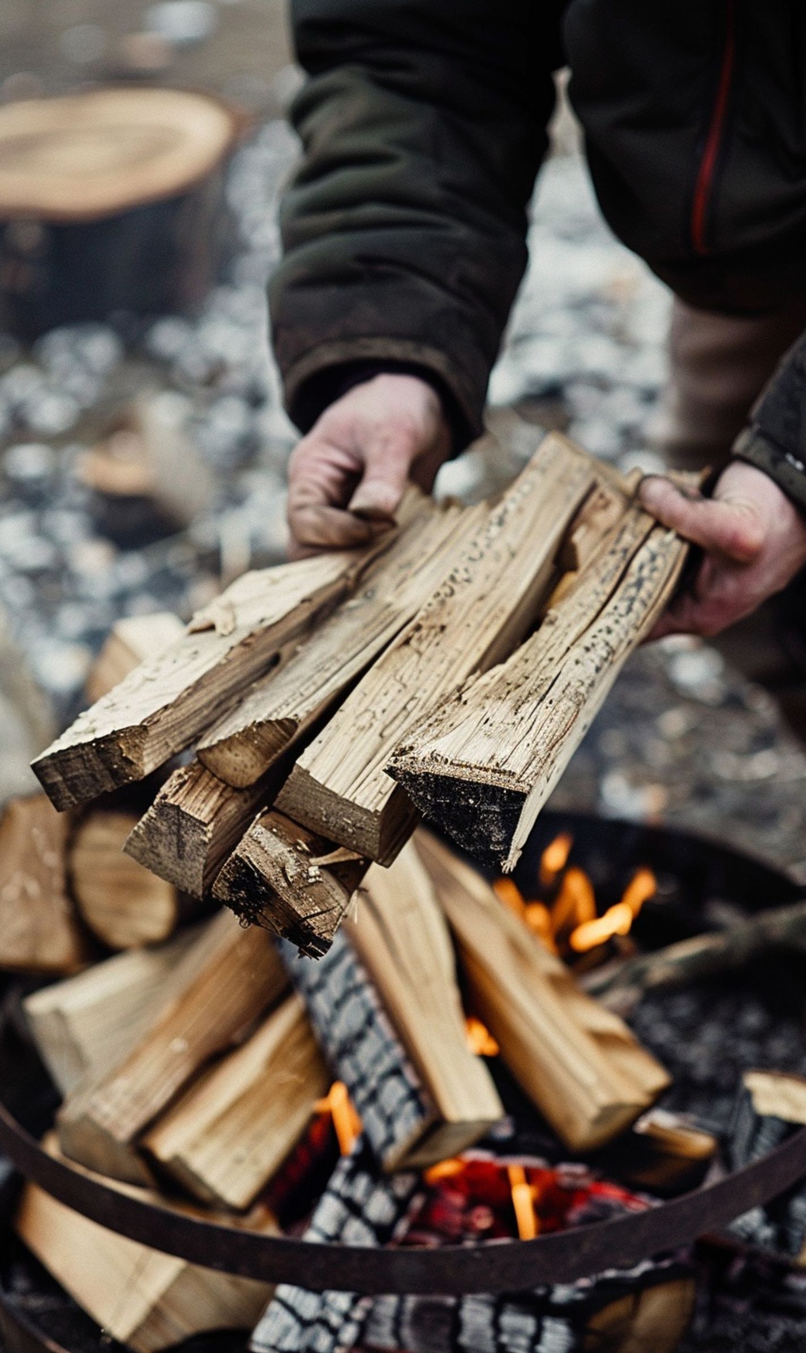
How far is it from the split log at pixel (436, 658) over to the jacket cuff at pixel (369, 361)?
1: 30.9 cm
2: 47.7 cm
1
How far off is the split log at pixel (436, 658) from whoever took this picture?
1: 166.3 cm
2: 98.1 cm
2
